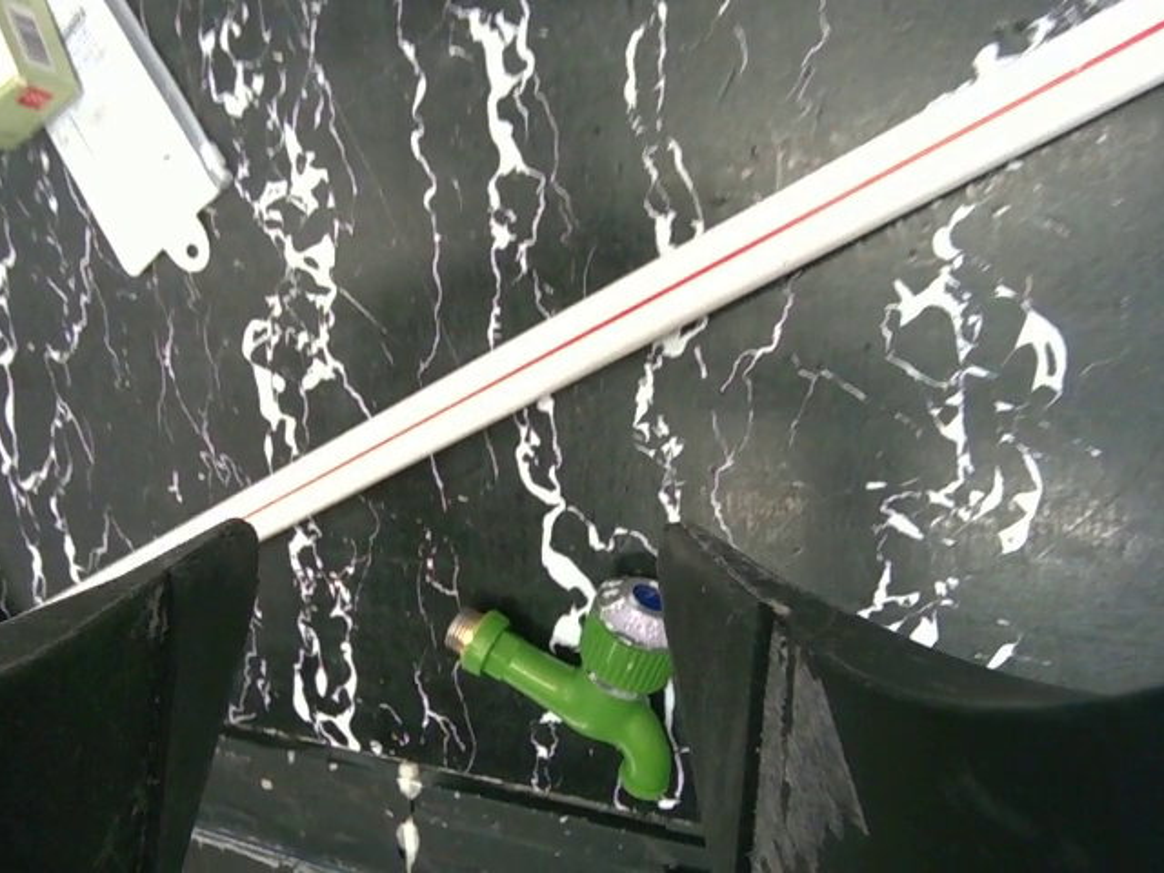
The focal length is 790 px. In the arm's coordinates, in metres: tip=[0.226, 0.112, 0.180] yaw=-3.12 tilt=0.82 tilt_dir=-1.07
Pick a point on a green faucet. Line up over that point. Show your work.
Green faucet: pixel (599, 692)
Going straight down, the gripper lands at: (667, 422)
Offset right in the picture ≈ -0.017 m
Offset up in the picture ≈ -0.102 m
Picture right, in the arm's axes = (cos(yaw), sin(yaw)) = (cos(-3.12), sin(-3.12)) = (-1.000, -0.022)
Picture up, in the arm's axes = (-sin(yaw), cos(yaw)) = (0.022, -1.000)
Move = offset right × picture right + offset up × picture up = -0.017 × (-1.000, -0.022) + (-0.102) × (0.022, -1.000) = (0.015, 0.102) m
Target = tip + move = (0.226, 0.112) + (0.015, 0.102) = (0.241, 0.214) m
Distance to move = √(0.015² + 0.102²) = 0.103 m
Lined up before the move (within 0.02 m)? 0.103 ≥ 0.02, so no
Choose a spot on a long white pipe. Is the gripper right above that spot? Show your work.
Long white pipe: pixel (1150, 37)
Going straight down, the gripper lands at: (667, 422)
Offset right in the picture ≈ 0.132 m
Offset up in the picture ≈ 0.115 m
Picture right, in the arm's axes = (cos(yaw), sin(yaw)) = (cos(-3.12), sin(-3.12)) = (-1.000, -0.022)
Picture up, in the arm's axes = (-sin(yaw), cos(yaw)) = (0.022, -1.000)
Move = offset right × picture right + offset up × picture up = 0.132 × (-1.000, -0.022) + 0.115 × (0.022, -1.000) = (-0.129, -0.118) m
Target = tip + move = (0.226, 0.112) + (-0.129, -0.118) = (0.097, -0.006) m
Distance to move = √((-0.129)² + (-0.118)²) = 0.175 m
Lined up (within 0.02 m)? 0.175 ≥ 0.02, so no
